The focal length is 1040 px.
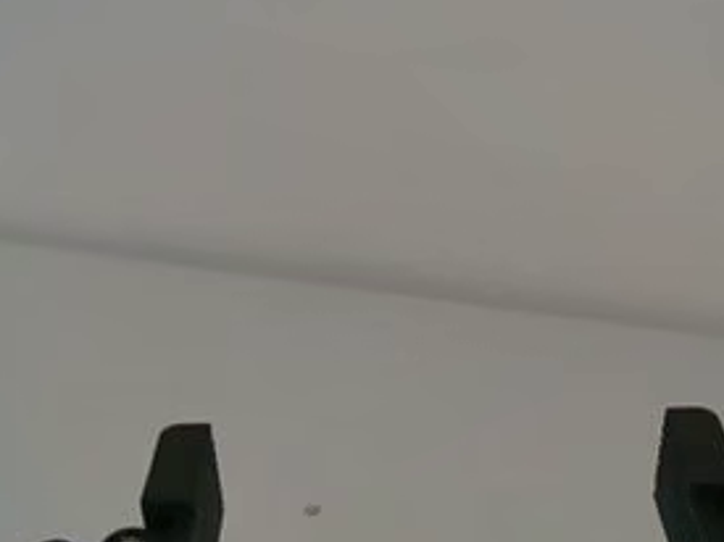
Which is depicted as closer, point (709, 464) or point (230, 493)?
point (709, 464)

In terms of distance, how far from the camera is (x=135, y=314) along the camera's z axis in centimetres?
47.2

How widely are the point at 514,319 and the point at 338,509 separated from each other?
0.461 feet

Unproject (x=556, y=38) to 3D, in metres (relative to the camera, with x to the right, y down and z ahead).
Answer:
(0.075, -0.090, 0.401)

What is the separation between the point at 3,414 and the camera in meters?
0.410

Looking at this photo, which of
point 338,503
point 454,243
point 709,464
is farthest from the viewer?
point 454,243

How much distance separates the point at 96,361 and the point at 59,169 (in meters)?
0.129

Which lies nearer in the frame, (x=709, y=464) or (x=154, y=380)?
(x=709, y=464)

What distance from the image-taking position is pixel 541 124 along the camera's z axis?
1.377ft

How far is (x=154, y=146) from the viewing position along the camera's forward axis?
1.627 ft

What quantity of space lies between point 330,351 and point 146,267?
0.124m

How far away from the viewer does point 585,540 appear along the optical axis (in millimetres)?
320

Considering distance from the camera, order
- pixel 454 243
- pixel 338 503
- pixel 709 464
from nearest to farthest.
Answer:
1. pixel 709 464
2. pixel 338 503
3. pixel 454 243

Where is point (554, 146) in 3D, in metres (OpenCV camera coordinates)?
(0.078, -0.051, 0.422)

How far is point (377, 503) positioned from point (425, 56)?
184 mm

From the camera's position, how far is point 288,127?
0.464 m

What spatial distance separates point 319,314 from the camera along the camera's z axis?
463 millimetres

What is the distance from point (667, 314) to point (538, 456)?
113mm

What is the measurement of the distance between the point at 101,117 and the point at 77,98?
1.4 centimetres

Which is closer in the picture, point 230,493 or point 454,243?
point 230,493

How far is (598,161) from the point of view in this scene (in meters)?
0.418

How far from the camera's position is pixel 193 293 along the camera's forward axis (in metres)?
0.487

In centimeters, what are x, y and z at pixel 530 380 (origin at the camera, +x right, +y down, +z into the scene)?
(6.7, 4.3, 40.6)
